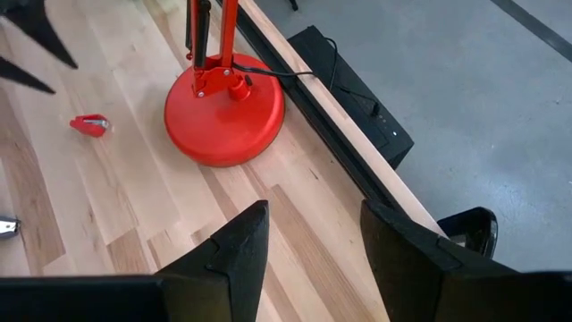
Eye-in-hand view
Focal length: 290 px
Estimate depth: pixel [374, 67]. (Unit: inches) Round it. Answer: Roughly 53 inches from the viewpoint.
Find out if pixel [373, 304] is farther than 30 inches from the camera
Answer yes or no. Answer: no
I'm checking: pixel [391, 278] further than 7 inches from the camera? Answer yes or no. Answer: no
